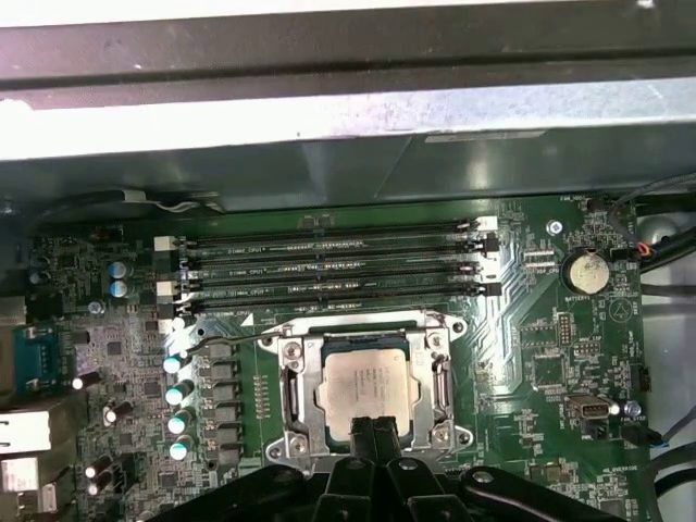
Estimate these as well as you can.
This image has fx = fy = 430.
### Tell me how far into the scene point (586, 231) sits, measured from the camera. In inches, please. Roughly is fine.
Approximately 9 in.

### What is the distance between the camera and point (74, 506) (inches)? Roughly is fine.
Maybe 8 in.

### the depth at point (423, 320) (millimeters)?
Depth: 214 mm.

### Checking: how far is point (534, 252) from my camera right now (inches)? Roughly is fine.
Depth: 9 in.

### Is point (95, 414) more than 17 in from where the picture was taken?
No.

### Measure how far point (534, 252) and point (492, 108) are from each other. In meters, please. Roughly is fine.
Straight line: 0.17 m.

